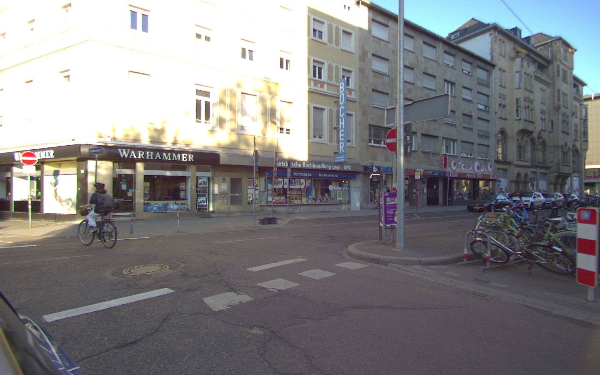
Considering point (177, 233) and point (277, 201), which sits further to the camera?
point (277, 201)

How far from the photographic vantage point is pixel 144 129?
16281 mm

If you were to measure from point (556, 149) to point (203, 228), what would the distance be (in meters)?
54.9

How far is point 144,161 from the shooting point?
15684 millimetres

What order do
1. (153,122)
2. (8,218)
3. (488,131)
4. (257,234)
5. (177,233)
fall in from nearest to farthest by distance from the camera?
(257,234) < (177,233) < (153,122) < (8,218) < (488,131)

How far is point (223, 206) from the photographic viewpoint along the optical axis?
19.5 meters

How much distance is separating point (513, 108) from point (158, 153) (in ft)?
141

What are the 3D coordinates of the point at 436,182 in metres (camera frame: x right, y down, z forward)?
(14.06, -0.38, 31.08)

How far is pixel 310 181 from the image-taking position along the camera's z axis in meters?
22.0

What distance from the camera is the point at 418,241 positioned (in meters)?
8.12

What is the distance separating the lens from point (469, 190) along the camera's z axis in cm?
3429

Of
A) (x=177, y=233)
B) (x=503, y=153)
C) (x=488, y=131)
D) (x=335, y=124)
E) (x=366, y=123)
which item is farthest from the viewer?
(x=503, y=153)

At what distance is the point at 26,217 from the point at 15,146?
4.05 meters

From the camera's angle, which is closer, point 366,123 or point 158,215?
point 158,215

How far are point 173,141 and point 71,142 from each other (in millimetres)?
4604

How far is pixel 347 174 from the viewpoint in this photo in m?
23.8

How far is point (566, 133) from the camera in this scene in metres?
48.1

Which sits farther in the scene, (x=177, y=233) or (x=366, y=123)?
(x=366, y=123)

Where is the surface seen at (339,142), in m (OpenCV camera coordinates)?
(3.25, -3.18, 23.07)

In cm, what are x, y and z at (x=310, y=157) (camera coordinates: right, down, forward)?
(105, -197, 2217)

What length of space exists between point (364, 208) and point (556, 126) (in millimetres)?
41325

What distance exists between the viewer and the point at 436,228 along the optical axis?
13073 millimetres

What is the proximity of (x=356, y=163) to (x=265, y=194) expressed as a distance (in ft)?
27.1
